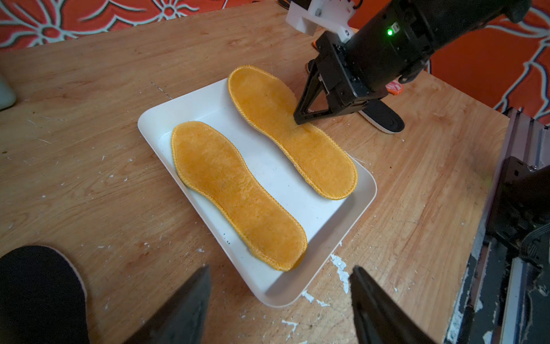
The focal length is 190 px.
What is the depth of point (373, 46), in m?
0.181
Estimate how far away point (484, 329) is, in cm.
20.9
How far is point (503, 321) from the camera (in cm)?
21.5
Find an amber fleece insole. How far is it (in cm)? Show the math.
Pixel: (210, 166)
Edge pixels: (174, 128), (300, 258)
Size in the image = sqrt((300 - 174)^2 + (258 - 128)^2) = 181 px
Physical size ≈ 23.3 cm
Depth = focal length * physical size / size in the image = 190 * 23.3 / 181 = 24.5 cm
